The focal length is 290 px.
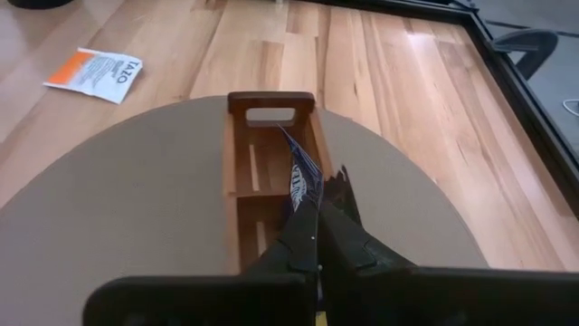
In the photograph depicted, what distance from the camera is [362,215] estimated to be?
0.248m

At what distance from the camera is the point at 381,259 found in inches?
2.53

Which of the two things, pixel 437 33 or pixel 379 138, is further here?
pixel 437 33

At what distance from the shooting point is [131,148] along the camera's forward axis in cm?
26.0

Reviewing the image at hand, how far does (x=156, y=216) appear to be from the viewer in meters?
0.226

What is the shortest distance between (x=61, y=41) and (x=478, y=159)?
48.4cm

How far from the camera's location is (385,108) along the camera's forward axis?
0.336 metres

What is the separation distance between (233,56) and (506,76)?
1.166ft

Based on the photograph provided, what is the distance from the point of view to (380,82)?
364 millimetres

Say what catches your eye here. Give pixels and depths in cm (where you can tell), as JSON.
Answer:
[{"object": "dark tea packet", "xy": [299, 178]}, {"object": "wooden tray", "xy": [250, 171], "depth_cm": 25.3}]

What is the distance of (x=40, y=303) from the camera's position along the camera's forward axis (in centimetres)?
18.3

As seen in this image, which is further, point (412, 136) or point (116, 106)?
point (412, 136)

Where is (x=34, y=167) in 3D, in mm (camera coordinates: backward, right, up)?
(-240, -208, -2)

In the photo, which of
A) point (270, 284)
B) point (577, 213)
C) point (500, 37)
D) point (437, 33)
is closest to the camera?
point (270, 284)

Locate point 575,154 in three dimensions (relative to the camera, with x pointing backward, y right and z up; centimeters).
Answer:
(-30.3, 29.9, 1.0)

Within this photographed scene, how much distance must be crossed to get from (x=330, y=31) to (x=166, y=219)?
343 millimetres

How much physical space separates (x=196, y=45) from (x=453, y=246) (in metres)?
0.352

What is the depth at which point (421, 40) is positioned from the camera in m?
0.438
